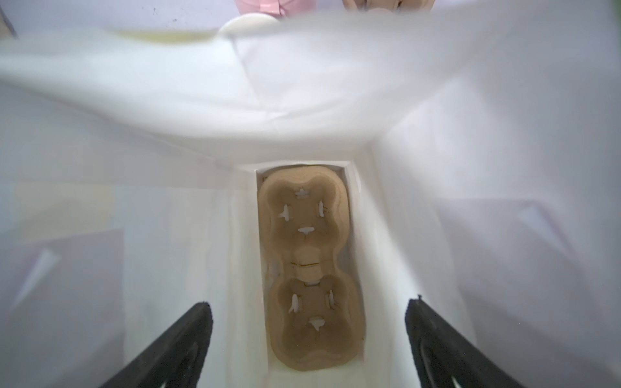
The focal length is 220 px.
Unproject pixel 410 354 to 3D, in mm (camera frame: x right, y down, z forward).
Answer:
(76, 116, 161)

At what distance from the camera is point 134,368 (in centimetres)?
6.1

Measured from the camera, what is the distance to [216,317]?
166 millimetres

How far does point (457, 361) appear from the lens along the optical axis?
0.064m

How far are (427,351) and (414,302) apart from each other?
0.015m

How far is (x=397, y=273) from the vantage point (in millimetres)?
175

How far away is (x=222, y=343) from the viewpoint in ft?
0.541

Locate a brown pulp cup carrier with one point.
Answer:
(310, 268)

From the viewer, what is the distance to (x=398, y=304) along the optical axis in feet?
0.567

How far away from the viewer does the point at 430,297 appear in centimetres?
14.6

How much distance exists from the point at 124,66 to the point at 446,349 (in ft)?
0.393

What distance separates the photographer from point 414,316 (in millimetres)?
88

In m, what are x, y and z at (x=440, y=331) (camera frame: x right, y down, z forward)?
(0.045, 0.045, 0.073)
